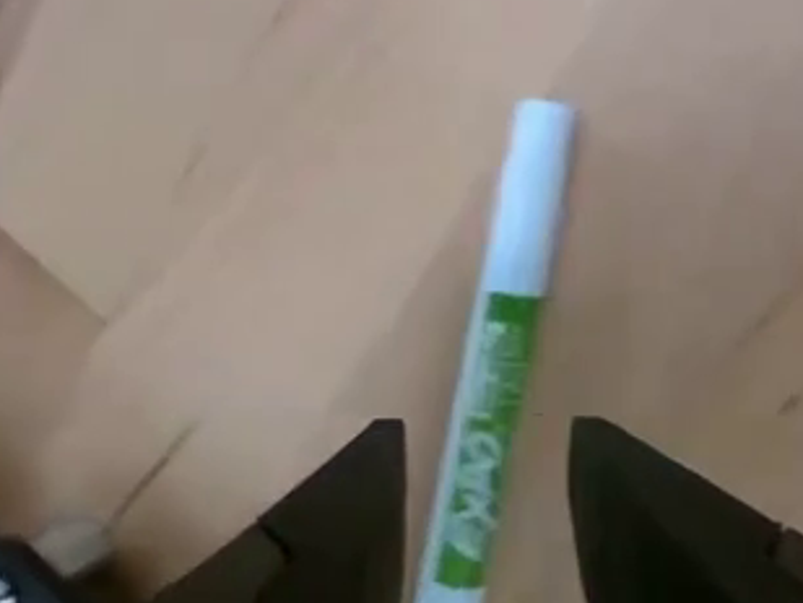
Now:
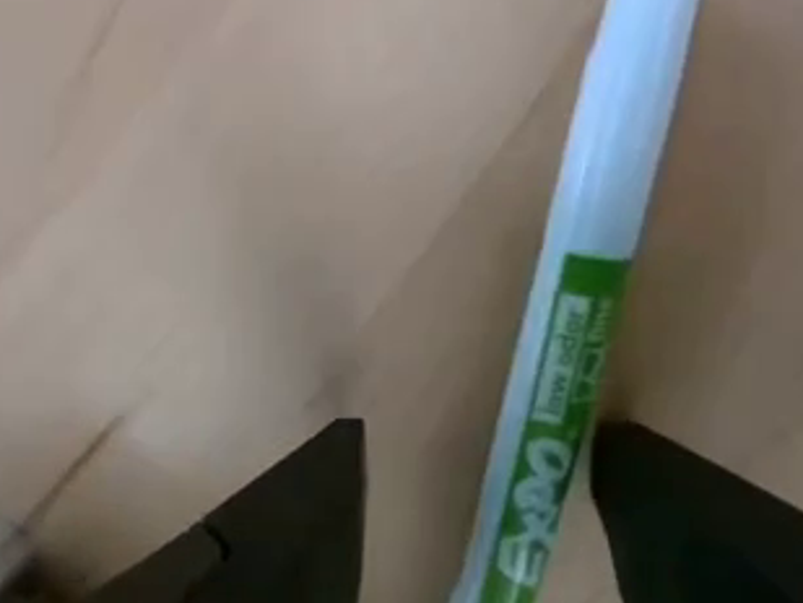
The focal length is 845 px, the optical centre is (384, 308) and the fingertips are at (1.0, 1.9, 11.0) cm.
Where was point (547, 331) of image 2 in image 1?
[478, 350]
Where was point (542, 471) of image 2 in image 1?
[478, 459]
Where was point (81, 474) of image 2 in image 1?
[151, 484]
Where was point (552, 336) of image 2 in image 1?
[481, 352]
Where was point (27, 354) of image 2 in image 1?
[123, 387]
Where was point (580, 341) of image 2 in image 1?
[502, 356]
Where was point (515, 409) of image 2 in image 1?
[460, 410]
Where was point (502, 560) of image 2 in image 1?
[452, 534]
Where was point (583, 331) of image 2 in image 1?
[503, 348]
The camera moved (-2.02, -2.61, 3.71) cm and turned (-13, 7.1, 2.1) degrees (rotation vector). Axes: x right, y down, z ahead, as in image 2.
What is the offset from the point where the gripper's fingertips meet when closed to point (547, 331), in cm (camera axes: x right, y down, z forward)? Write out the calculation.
Match in image 1: (478, 350)
Lens distortion: small
Corrected for the turn = (478, 350) rotated by (13, -7.1, -2.1) degrees = (371, 155)
Shift in x = 371 - 547 = -176 px
Pixels from centre = 371 - 384 = -13 px
Depth = (focal length * move right - pixels from centre * move ahead) / shift = (845 * (-2.02) - (-13) * 3.71) / (-176) = (-1706.9 - (-48.23)) / (-176) = -1658.67 / (-176) = 9.4 cm
Right of the camera = (x - centre x) * depth / focal length = (547 - 384) * 9.4 / 845 = 1.8 cm
Down from the camera = (y - centre y) * depth / focal length = (331 - 308) * 9.4 / 845 = 0.3 cm
From the fingertips = (right, down, depth) - fingertips = (1.8, 0.3, 9.4) - (1.0, 1.9, 11.0) = (0.8, -1.6, -1.6) cm
Would closing now pinch that exact spot? no
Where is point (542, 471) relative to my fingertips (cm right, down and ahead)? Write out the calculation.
Match in image 1: (478, 459)
Lens distortion: small
Corrected for the turn = (478, 459) rotated by (13, -7.1, -2.1) degrees = (374, 264)
Shift in y = 264 - 471 = -207 px
Pixels from centre = 264 - 308 = -44 px
Depth = (focal length * move down - pixels from centre * move ahead) / shift = (845 * (-2.61) - (-44) * 3.71) / (-207) = (-2205.45 - (-163.24)) / (-207) = -2042.21 / (-207) = 9.9 cm
Right of the camera = (x - centre x) * depth / focal length = (542 - 384) * 9.9 / 845 = 1.9 cm
Down from the camera = (y - centre y) * depth / focal length = (471 - 308) * 9.9 / 845 = 1.9 cm
From the fingertips = (right, down, depth) - fingertips = (1.9, 1.9, 9.9) - (1.0, 1.9, 11.0) = (0.9, 0.0, -1.1) cm
Would closing now pinch that exact spot? yes
